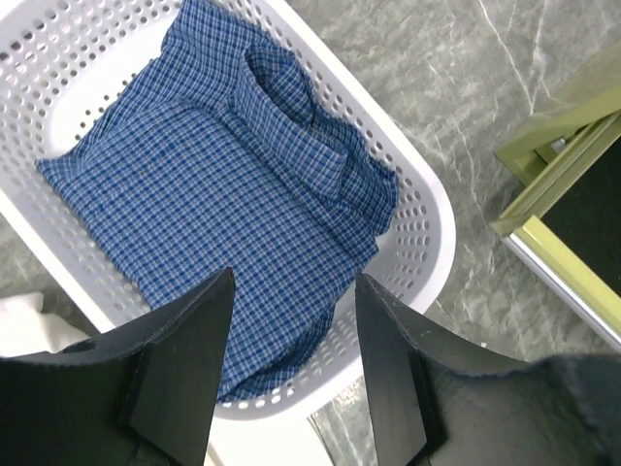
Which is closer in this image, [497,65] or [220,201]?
[220,201]

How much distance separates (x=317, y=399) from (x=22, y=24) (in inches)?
13.34

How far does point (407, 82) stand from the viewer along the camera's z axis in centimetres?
36.0

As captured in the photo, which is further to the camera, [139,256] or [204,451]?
[139,256]

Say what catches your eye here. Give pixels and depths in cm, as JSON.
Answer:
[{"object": "white basket", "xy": [427, 214], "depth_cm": 27.7}]

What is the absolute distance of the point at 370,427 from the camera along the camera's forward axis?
1.107ft

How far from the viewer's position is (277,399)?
263mm

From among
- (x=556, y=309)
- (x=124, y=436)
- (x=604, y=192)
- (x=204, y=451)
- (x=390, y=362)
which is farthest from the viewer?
(x=556, y=309)

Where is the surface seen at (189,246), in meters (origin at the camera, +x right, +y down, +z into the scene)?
(-0.091, 0.008, 0.291)

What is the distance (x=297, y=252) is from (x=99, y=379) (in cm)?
23.6

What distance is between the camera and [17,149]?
0.29 metres

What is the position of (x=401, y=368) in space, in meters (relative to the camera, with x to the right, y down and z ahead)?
(0.019, 0.027, 0.077)

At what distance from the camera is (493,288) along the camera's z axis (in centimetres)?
34.9

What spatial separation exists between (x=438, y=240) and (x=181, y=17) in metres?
0.27

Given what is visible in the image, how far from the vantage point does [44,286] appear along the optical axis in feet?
1.09

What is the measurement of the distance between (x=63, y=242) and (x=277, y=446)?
23.9 cm

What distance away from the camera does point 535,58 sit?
1.202ft

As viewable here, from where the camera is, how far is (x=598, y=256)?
0.889 ft
